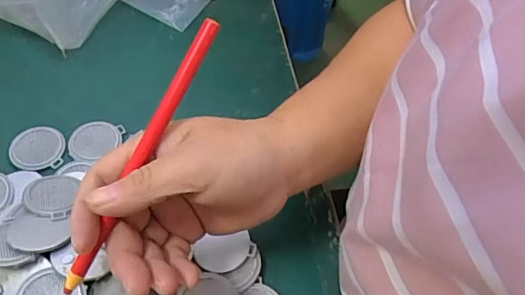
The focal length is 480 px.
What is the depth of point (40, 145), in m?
0.369
